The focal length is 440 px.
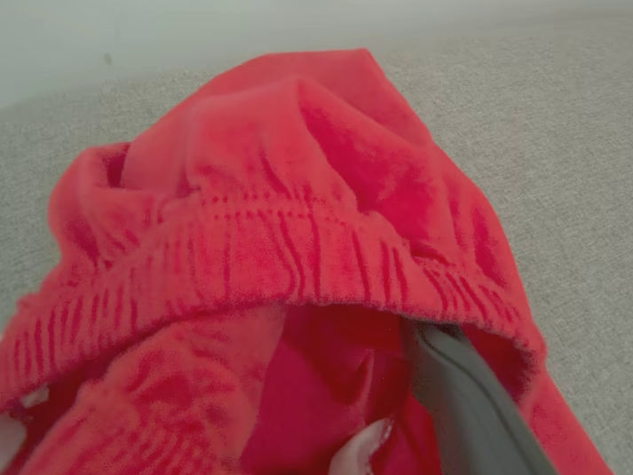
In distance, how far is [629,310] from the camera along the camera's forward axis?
0.20m

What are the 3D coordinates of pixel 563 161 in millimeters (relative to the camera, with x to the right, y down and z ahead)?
(137, -42, 238)

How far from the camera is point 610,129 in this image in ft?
0.84

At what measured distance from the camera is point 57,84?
1.075 ft

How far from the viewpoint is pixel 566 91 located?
270 millimetres

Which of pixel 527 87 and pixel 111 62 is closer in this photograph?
pixel 527 87

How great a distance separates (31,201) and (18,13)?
16.7cm

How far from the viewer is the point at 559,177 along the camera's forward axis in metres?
0.23

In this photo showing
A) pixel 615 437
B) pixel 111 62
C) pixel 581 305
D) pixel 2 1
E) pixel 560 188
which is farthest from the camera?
pixel 111 62

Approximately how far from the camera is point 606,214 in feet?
0.73

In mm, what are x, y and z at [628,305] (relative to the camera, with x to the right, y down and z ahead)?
(144, 32, 198)

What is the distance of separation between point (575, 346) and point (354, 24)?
33.6cm

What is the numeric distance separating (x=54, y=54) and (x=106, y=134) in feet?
0.50

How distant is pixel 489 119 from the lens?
247 mm

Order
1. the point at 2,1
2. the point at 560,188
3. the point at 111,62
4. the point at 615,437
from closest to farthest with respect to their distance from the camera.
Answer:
the point at 615,437 → the point at 560,188 → the point at 2,1 → the point at 111,62

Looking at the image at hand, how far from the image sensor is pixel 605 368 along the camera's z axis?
0.18 meters

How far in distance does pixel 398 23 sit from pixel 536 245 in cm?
30.3

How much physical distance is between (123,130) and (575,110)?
0.861 feet

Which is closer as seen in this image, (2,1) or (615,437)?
(615,437)

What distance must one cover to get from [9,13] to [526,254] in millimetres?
338

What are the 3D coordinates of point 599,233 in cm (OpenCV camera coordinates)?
(14.4, -0.2, 21.7)

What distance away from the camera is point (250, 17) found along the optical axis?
13.80 inches

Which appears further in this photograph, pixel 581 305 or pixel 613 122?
pixel 613 122
